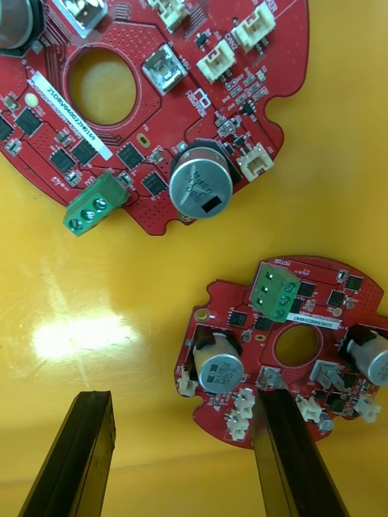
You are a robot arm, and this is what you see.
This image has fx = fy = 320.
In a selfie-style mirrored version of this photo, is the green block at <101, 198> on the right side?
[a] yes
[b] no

a

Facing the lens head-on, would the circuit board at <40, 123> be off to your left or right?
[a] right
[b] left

a

